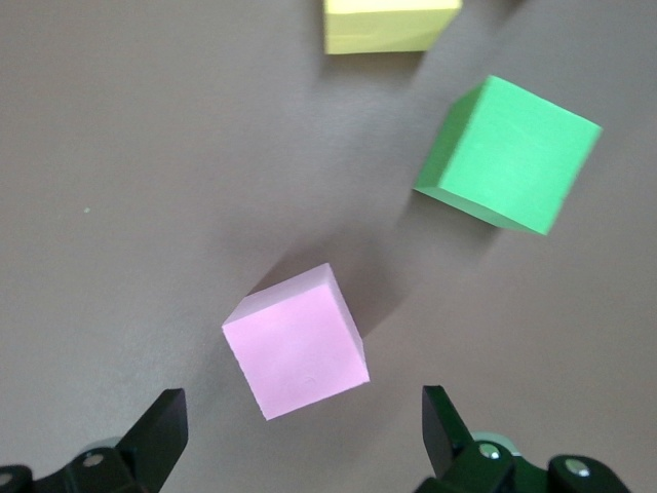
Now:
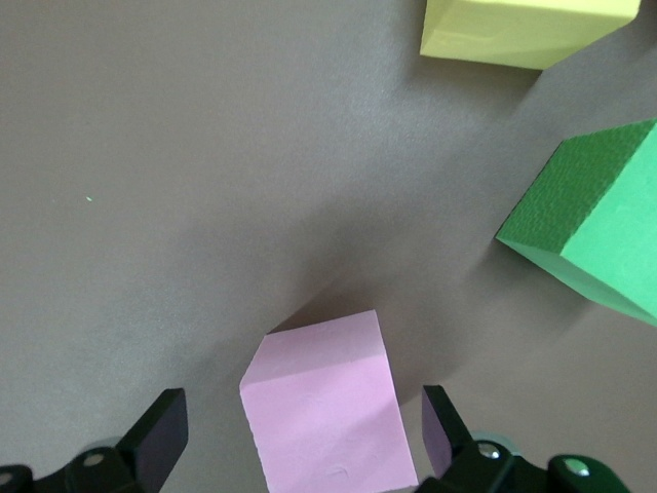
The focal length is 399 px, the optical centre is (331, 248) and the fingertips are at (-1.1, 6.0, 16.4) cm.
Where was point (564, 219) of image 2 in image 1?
[442, 161]
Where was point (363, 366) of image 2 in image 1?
[312, 295]
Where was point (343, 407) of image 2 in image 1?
[303, 329]
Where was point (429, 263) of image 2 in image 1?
[364, 217]
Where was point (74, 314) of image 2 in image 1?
[89, 305]
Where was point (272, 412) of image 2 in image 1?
[250, 342]
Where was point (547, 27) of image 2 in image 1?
[403, 22]
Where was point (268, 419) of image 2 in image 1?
[248, 348]
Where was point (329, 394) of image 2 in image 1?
[291, 321]
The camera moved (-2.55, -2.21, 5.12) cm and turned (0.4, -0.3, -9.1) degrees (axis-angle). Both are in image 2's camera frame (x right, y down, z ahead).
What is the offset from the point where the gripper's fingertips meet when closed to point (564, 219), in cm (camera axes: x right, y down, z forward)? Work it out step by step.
Same point in image 1: (442, 161)
Lens distortion: small
Corrected for the turn = (442, 161) rotated by (-0.4, 0.3, 9.1) degrees = (456, 183)
Disparity in x = 456 − 564 = -108 px
Pixels from centre = 456 − 331 = 125 px
Depth = (focal length × move right − pixels from centre × move ahead) / disparity = (399 × (-2.55) − 125 × 5.12) / (-108) = (-1017.45 − 640) / (-108) = -1657.45 / (-108) = 15.3 cm
Right of the camera = (x − centre x) × depth / focal length = (564 − 331) × 15.3 / 399 = 8.9 cm
Down from the camera = (y − centre y) × depth / focal length = (219 − 248) × 15.3 / 399 = -1.1 cm
From the fingertips = (right, down, depth) − fingertips = (8.9, -1.1, 15.3) − (-1.1, 6.0, 16.4) = (10.0, -7.1, -1.1) cm
Between the fingers? no
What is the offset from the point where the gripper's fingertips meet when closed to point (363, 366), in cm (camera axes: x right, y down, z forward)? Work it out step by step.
Same point in image 1: (312, 295)
Lens distortion: small
Corrected for the turn = (312, 295) rotated by (-0.4, 0.3, 9.1) degrees = (307, 294)
Disparity in y = 294 − 366 = -72 px
Pixels from centre = 294 − 248 = 46 px
Depth = (focal length × move down − pixels from centre × move ahead) / disparity = (399 × (-2.21) − 46 × 5.12) / (-72) = (-881.79 − 235.52) / (-72) = -1117.31 / (-72) = 15.5 cm
Right of the camera = (x − centre x) × depth / focal length = (363 − 331) × 15.5 / 399 = 1.2 cm
Down from the camera = (y − centre y) × depth / focal length = (366 − 248) × 15.5 / 399 = 4.6 cm
From the fingertips = (right, down, depth) − fingertips = (1.2, 4.6, 15.5) − (-1.1, 6.0, 16.4) = (2.3, -1.4, -0.9) cm
Between the fingers? maybe
